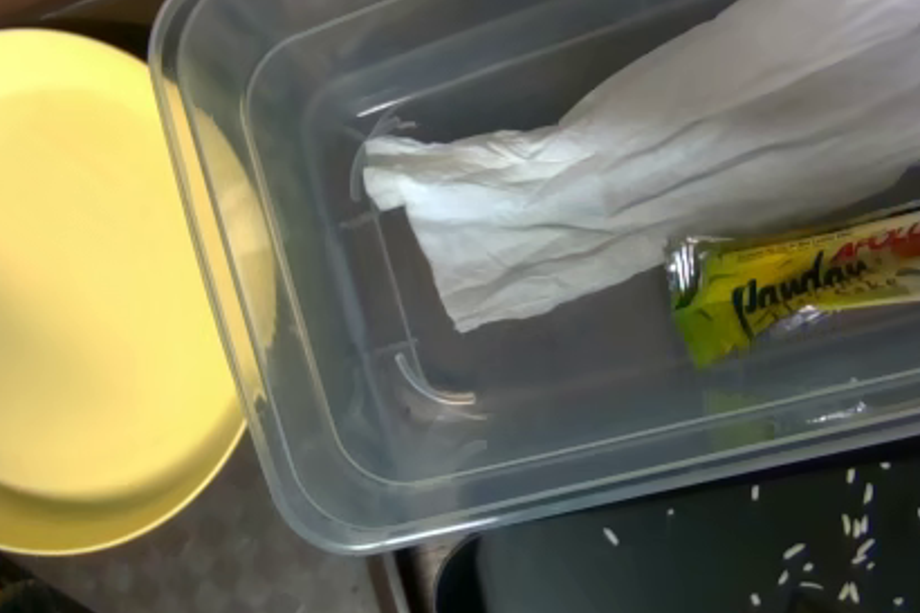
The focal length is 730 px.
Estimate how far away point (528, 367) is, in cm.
24.9
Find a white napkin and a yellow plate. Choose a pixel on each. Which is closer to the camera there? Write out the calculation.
White napkin: pixel (847, 79), depth ≈ 21.1 cm
Yellow plate: pixel (23, 371), depth ≈ 28.3 cm
Compare the depths: 21.1 < 28.3
Closer to the camera: white napkin
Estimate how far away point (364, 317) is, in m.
0.257
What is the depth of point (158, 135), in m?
0.264
